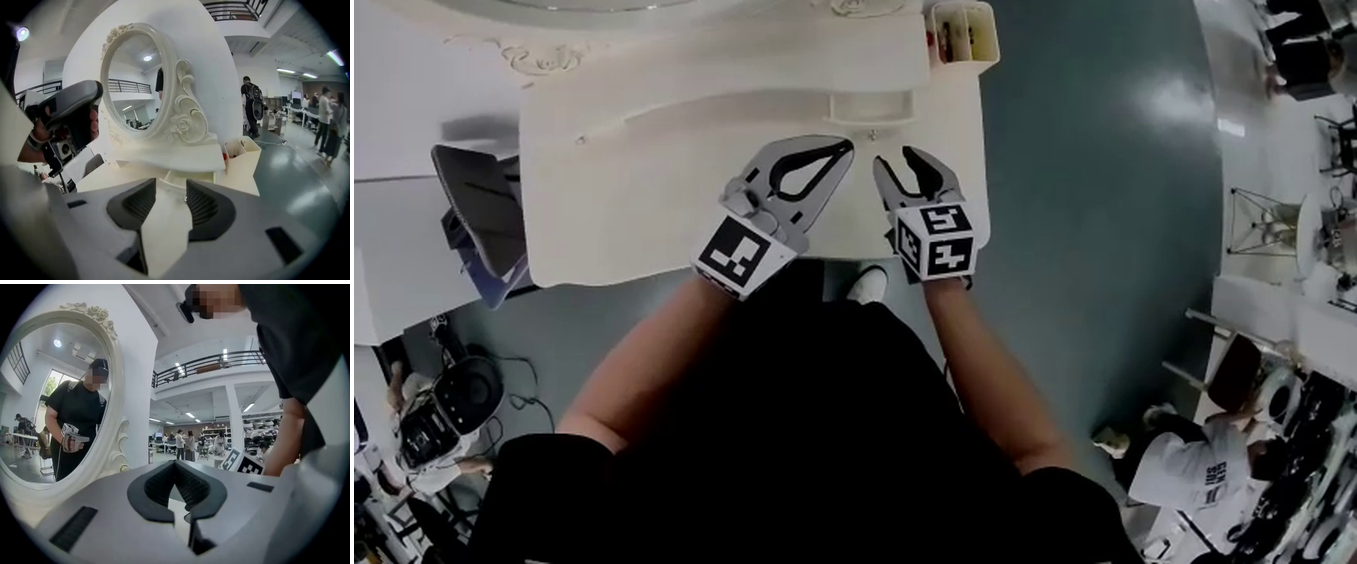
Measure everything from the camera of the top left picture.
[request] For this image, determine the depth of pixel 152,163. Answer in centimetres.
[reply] 29.2 centimetres
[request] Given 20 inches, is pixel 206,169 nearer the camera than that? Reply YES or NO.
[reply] YES
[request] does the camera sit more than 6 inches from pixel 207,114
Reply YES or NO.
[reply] YES
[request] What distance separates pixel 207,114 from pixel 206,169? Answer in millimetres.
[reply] 190 millimetres
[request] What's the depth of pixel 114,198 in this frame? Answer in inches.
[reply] 1.7 inches
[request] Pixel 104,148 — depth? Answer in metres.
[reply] 0.763 metres
